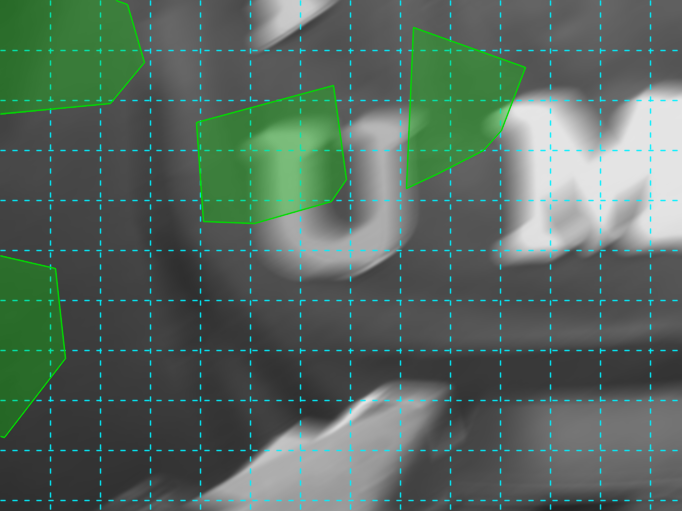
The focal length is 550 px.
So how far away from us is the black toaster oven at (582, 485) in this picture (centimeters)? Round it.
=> 42 cm
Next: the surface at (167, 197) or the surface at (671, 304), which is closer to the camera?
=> the surface at (671, 304)
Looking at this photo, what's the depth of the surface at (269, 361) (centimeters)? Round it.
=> 105 cm
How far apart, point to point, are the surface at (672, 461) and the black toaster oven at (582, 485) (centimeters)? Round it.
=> 9 cm
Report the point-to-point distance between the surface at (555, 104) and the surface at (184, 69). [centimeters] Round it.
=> 75 cm
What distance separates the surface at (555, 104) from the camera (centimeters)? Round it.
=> 82 cm
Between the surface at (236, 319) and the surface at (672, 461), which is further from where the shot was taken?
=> the surface at (236, 319)
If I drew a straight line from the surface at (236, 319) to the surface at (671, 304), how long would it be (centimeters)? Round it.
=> 79 cm
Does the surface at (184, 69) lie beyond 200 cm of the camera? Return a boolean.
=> false
